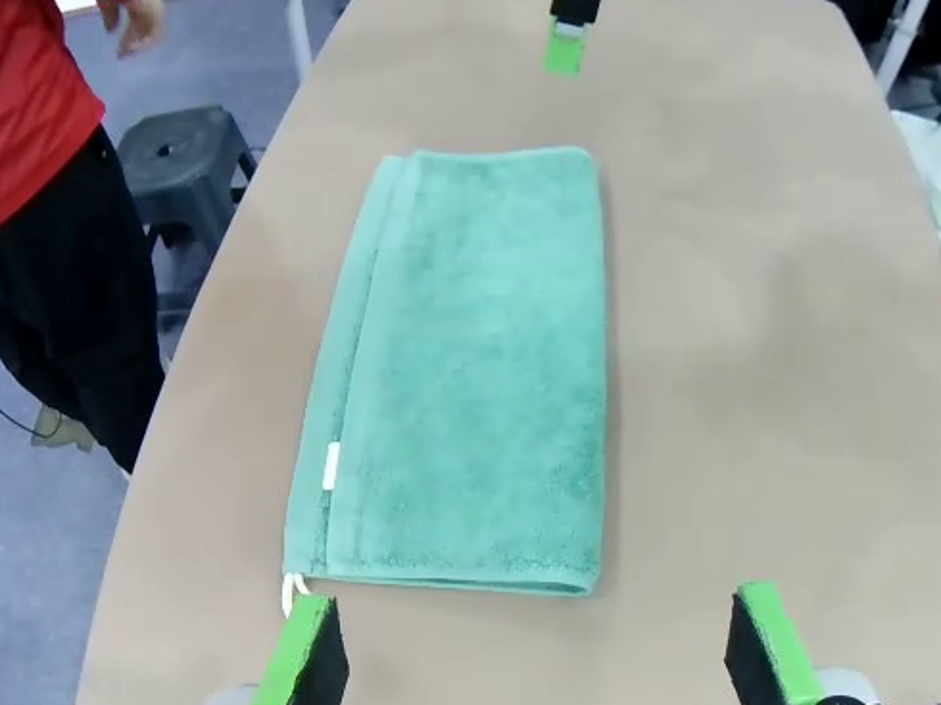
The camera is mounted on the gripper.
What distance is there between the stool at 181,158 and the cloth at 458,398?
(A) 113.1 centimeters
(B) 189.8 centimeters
(A)
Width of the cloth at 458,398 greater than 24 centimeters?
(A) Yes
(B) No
(B)
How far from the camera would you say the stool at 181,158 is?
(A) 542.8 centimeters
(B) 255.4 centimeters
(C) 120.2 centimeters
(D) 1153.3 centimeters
(C)
